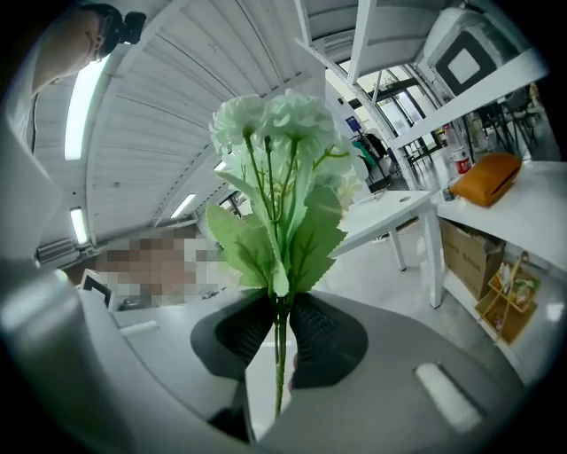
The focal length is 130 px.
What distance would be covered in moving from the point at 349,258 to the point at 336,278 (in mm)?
403

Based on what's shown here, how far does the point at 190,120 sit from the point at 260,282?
2559 millimetres

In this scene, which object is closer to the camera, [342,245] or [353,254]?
[342,245]

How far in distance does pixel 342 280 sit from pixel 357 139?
3.564 metres

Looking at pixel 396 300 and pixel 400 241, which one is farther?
pixel 400 241

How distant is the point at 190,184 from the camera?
10.259 ft

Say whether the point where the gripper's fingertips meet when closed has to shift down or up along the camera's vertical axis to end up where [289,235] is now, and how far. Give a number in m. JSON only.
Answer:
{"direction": "up", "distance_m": 0.044}

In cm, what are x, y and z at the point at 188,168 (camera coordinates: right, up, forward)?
(-213.3, 120.0, 248.6)

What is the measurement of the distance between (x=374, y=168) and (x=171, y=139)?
4.487 m

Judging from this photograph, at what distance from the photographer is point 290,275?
0.095 metres

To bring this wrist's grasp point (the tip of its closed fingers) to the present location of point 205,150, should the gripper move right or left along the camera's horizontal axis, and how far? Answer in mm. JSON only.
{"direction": "left", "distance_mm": 1576}

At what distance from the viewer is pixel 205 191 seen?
4.001m

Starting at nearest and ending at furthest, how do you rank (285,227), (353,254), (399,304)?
(285,227)
(399,304)
(353,254)

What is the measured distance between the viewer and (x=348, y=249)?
547mm

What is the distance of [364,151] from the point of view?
9.668 ft

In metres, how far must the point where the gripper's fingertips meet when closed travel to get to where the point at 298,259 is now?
0.033

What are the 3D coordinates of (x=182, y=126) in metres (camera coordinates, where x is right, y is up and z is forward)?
(-1.576, 1.475, 1.499)

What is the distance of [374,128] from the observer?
114.37 inches

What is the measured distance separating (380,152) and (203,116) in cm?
396.1

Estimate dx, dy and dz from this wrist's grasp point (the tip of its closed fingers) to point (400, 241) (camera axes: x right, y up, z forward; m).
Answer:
(1.419, -0.183, 1.219)

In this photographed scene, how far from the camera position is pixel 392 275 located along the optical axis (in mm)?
1007

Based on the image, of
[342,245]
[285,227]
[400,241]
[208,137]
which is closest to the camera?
[285,227]

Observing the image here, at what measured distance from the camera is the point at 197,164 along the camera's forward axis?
2.412 meters

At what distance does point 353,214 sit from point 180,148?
286.2 cm

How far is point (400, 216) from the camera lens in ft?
1.496

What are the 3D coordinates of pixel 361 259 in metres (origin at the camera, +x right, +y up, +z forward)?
(0.974, -0.474, 1.548)

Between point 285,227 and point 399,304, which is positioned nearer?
point 285,227
